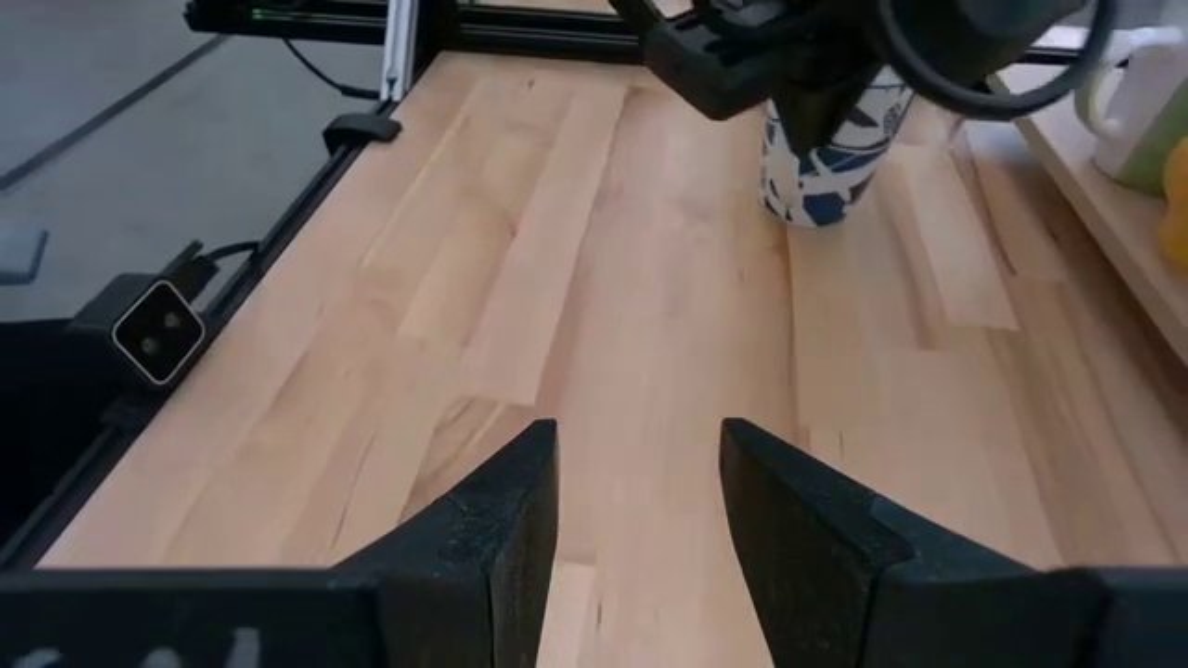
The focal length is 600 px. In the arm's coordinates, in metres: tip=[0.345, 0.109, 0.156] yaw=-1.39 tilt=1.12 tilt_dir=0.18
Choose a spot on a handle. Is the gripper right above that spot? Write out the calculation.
Handle: at (1133, 39)
Where the gripper would land: below the image
Gap right in the image ≈ 0.297 m
Gap up in the image ≈ 0.293 m
Image right, in the arm's axes = (cos(yaw), sin(yaw)) = (cos(-1.39), sin(-1.39)) = (0.180, -0.984)
Image up, in the arm's axes = (-sin(yaw), cos(yaw)) = (0.984, 0.180)
Move = gap right · image right + gap up · image up = 0.297 · (0.180, -0.984) + 0.293 · (0.984, 0.180) = (0.342, -0.240) m
Goal = tip + move = (0.345, 0.109) + (0.342, -0.240) = (0.687, -0.131) m
Distance to move = √(0.342² + (-0.240)²) = 0.418 m
Lined up (within 0.02 m)? 0.418 ≥ 0.02, so no
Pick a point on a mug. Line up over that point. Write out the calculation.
Mug: at (1140, 128)
Where the gripper would land: below the image
Gap right in the image ≈ 0.317 m
Gap up in the image ≈ 0.272 m
Image right, in the arm's axes = (cos(yaw), sin(yaw)) = (cos(-1.39), sin(-1.39)) = (0.180, -0.984)
Image up, in the arm's axes = (-sin(yaw), cos(yaw)) = (0.984, 0.180)
Move = gap right · image right + gap up · image up = 0.317 · (0.180, -0.984) + 0.272 · (0.984, 0.180) = (0.325, -0.263) m
Goal = tip + move = (0.345, 0.109) + (0.325, -0.263) = (0.670, -0.154) m
Distance to move = √(0.325² + (-0.263)²) = 0.418 m
Lined up before the move (within 0.02 m)? 0.418 ≥ 0.02, so no
